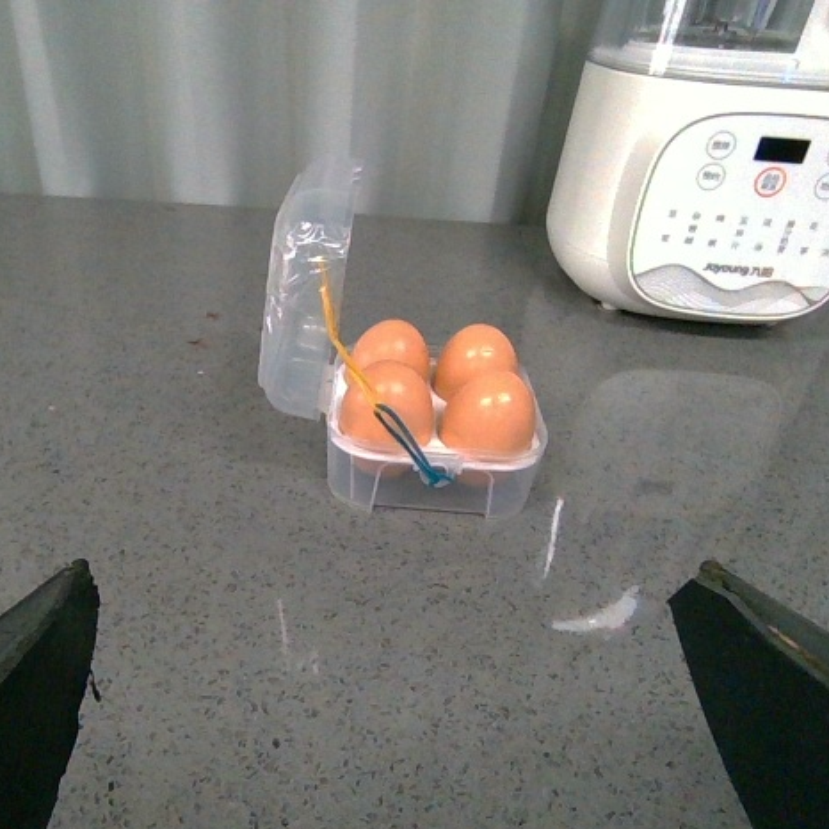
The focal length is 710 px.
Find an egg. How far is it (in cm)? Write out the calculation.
Location: (479, 347)
Edge pixels: (435, 372), (510, 340)
Span in pixels = √((510 − 435)² + (372 − 340)²) = 82 px
Real span ≈ 4.0 cm
Depth = focal length × real span / span in pixels = 710 × 4.0 / 82 = 34.6 cm
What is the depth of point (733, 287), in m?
0.480
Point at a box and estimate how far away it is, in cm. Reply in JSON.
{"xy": [301, 378], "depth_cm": 30.3}
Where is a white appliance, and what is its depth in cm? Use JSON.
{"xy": [721, 191], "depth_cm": 45.1}
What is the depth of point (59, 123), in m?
0.720
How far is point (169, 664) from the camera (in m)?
0.248
